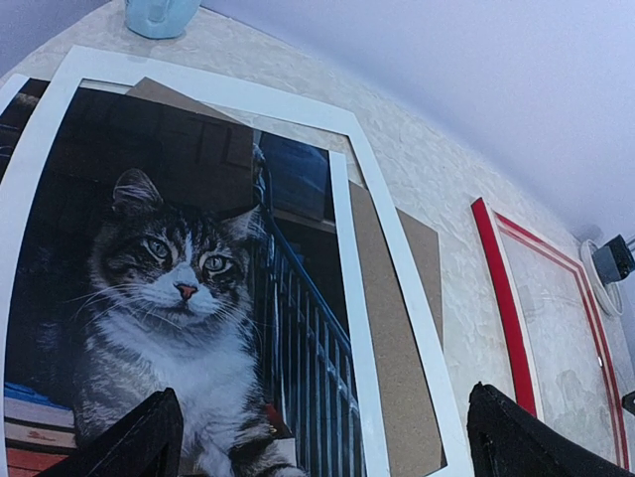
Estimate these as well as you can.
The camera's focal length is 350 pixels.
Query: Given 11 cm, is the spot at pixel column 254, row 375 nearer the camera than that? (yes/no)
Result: no
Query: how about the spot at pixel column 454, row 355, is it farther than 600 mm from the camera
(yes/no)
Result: no
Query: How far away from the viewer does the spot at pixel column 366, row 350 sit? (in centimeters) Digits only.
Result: 21.7
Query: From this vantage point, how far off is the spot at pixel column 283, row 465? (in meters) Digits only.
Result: 0.154
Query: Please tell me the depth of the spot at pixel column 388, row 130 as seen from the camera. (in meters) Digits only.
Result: 0.400
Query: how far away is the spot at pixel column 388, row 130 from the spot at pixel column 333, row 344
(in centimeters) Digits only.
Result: 28.2
